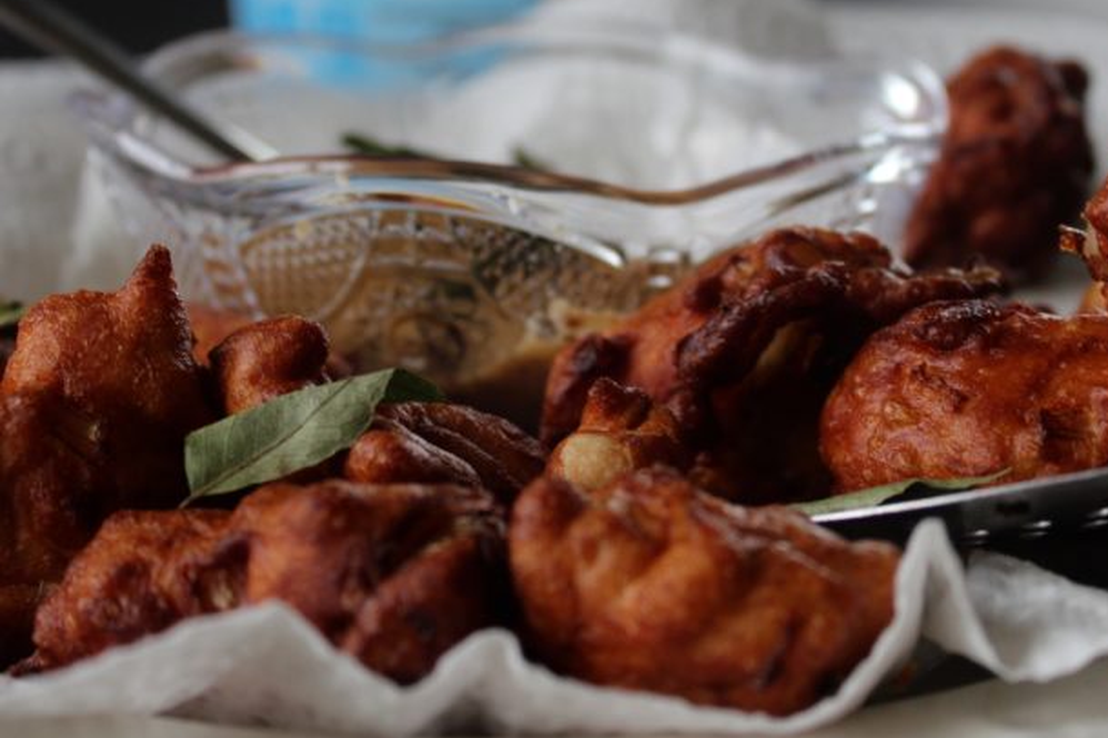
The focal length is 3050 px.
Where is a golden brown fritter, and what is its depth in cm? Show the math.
Pixel: (299, 562)
Endpoints: (44, 602), (503, 558)
Size in pixels = √((503 − 44)² + (602 − 558)²) = 461 px
Physical size ≈ 4.7 cm
Distance = focal length × physical size / size in pixels = 3050 × 4.7 / 461 = 31.1 cm
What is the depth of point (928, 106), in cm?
46.3
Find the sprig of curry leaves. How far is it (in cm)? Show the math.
Pixel: (293, 431)
Endpoints: (186, 475), (428, 380)
Size in pixels = √((428 − 186)² + (475 − 380)²) = 260 px
Physical size ≈ 2.8 cm
Distance = focal length × physical size / size in pixels = 3050 × 2.8 / 260 = 32.8 cm
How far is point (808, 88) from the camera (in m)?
0.513
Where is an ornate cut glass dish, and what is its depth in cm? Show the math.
Pixel: (497, 182)
Endpoints: (119, 204), (934, 146)
Size in pixels = √((934 − 119)² + (204 − 146)²) = 817 px
Physical size ≈ 11.4 cm
Distance = focal length × physical size / size in pixels = 3050 × 11.4 / 817 = 42.6 cm
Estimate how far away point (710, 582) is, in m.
0.304
